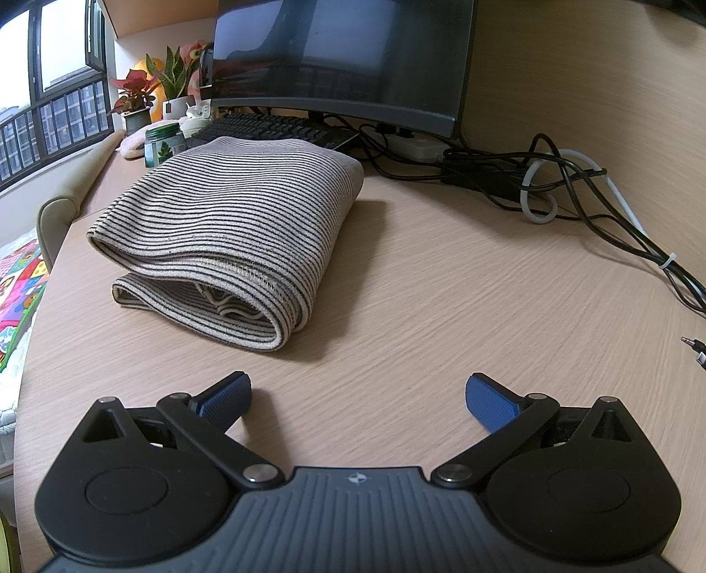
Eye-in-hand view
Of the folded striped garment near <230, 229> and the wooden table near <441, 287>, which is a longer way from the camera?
The wooden table
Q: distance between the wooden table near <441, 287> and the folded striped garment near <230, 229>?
About 13.5 cm
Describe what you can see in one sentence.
My open gripper is over a light wooden desk holding a folded piece of fabric, a monitor, a keyboard, tangled cables and some plants, with a window at the left.
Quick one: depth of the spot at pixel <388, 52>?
About 21.8 cm
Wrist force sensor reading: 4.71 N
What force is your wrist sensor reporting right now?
4.71 N
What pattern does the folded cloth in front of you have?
It has thin dark and light stripes.
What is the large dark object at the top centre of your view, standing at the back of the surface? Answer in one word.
Monitor
